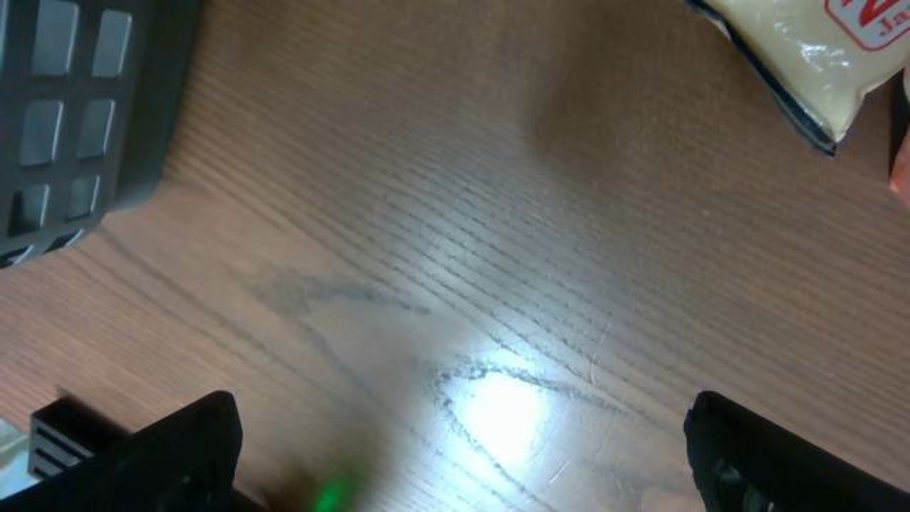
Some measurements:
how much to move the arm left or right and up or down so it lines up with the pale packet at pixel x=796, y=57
Move 0.099 metres to the right and 0.066 metres up to align with the pale packet at pixel x=796, y=57.
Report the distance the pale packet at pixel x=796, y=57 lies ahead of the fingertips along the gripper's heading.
Around 0.074 metres to go.
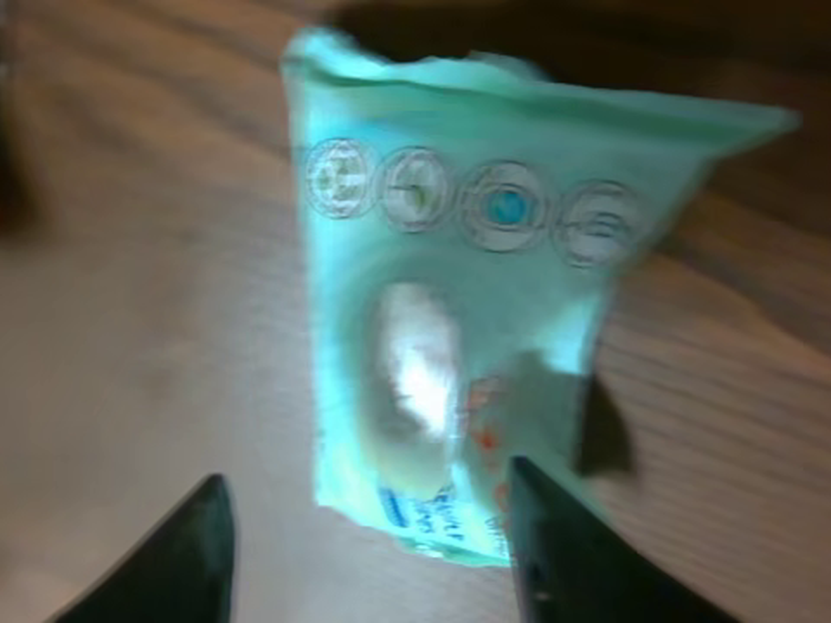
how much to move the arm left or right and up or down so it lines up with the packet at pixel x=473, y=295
Move 0.021 metres to the right and 0.032 metres up to align with the packet at pixel x=473, y=295.
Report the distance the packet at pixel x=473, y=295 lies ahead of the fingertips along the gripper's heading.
Around 0.020 metres to go.
